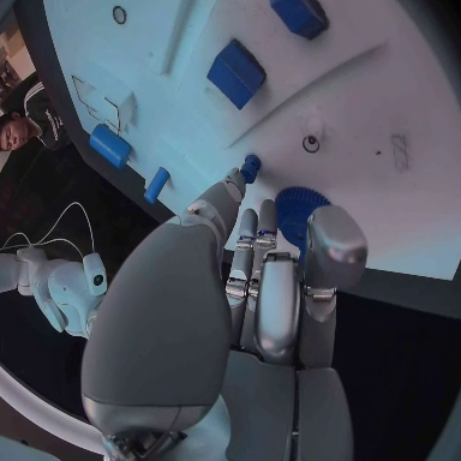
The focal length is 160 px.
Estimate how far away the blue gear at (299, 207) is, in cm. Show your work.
Real size ≈ 4.1 cm
Opposite edges: (284, 235), (309, 189)
Size in the image = √((309 - 284)² + (235 - 189)²) = 52 px
Depth = focal length · real size / size in the image = 160 · 4.1 / 52 = 12.6 cm
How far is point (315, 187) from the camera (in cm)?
10.3
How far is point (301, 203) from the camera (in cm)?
11.1
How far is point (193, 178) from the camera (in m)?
0.188
